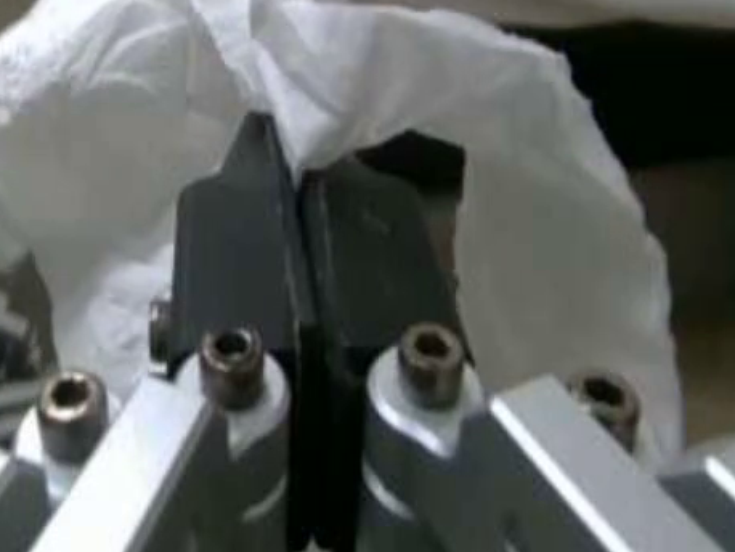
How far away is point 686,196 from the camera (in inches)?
34.69

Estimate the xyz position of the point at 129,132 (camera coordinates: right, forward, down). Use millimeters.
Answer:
(-46, 147, -21)

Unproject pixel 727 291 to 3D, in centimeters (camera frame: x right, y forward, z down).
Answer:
(39.5, 96.4, 1.0)

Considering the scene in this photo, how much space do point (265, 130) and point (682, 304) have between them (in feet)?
2.956

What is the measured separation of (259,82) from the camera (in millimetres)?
132

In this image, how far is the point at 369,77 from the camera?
0.128 meters

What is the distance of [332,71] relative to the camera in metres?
0.127

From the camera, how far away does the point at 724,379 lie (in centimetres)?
93.1

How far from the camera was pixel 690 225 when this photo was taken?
90.3 cm

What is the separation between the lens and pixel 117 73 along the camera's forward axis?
14.3cm

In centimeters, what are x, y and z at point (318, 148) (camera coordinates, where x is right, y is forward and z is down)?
(-0.8, 12.6, -1.5)

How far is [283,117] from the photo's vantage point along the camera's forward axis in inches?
5.00

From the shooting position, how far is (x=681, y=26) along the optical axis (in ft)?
2.450
